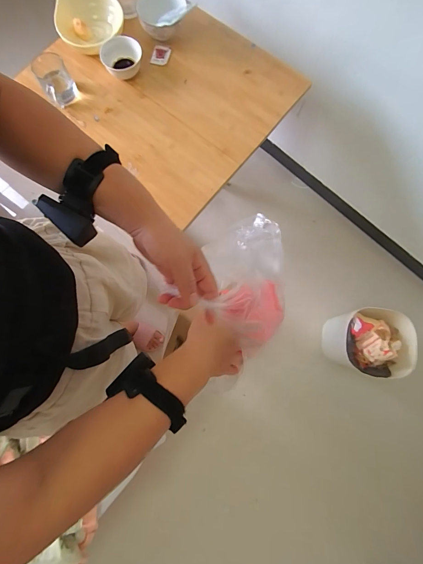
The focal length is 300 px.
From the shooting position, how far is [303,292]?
53.29 inches

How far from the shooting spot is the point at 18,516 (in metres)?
0.222

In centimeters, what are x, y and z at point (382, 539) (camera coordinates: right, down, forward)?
(63.9, 97.6, 122.5)

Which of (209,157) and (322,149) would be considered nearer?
(209,157)

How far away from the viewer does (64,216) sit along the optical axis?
1.082ft

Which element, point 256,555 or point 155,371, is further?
point 256,555

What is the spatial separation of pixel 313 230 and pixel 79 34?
1116 mm

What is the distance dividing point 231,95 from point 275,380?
41.97 inches

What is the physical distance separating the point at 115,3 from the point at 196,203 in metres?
0.619

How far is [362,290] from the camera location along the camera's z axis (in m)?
1.356

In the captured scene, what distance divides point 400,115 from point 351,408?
1105 mm

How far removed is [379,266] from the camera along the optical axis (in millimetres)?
1383

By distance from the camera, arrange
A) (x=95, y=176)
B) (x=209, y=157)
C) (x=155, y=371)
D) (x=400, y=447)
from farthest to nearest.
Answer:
1. (x=400, y=447)
2. (x=209, y=157)
3. (x=155, y=371)
4. (x=95, y=176)

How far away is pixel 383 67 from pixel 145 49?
0.766m

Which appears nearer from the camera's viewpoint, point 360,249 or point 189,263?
point 189,263

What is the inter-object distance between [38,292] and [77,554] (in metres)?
0.688

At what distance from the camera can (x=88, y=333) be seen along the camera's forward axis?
1.359ft

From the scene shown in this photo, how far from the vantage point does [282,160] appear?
1.453m

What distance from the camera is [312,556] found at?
129.0 cm

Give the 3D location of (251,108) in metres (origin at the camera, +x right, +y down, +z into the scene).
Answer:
(0.106, -0.489, 0.842)

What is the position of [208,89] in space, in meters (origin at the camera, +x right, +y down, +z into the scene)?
(-0.015, -0.549, 0.845)

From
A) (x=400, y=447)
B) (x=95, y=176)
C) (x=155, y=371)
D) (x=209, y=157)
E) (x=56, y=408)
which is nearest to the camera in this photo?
(x=95, y=176)

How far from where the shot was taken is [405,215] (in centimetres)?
127.4
